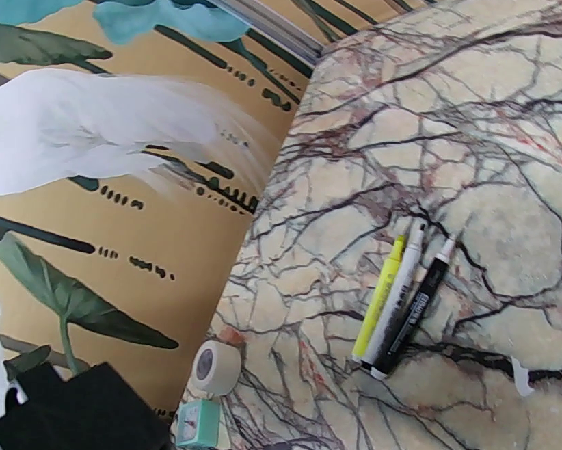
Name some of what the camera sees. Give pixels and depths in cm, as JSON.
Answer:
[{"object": "marble table", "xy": [556, 159], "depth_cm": 31.6}]

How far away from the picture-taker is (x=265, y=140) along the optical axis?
0.806 metres

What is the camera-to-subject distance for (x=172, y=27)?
2.344 ft

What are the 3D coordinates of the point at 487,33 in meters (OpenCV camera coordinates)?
(0.229, -0.218, 0.439)

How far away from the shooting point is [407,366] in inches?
14.08

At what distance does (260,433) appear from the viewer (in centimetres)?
47.1

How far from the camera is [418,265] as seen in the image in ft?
1.309

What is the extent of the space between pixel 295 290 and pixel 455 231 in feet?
0.720

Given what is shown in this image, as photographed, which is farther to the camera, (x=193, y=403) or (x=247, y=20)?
(x=247, y=20)

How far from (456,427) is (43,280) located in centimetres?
59.6

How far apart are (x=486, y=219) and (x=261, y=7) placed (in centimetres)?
59.1

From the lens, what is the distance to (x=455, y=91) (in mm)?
450

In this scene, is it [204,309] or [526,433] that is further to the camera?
[204,309]

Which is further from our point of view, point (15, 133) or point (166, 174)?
point (166, 174)

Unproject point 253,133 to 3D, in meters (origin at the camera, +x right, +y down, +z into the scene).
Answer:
(-0.048, -0.159, 0.793)

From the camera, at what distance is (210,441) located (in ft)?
1.737

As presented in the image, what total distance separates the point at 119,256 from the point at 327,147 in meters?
0.355

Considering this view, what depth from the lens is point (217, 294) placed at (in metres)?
0.768
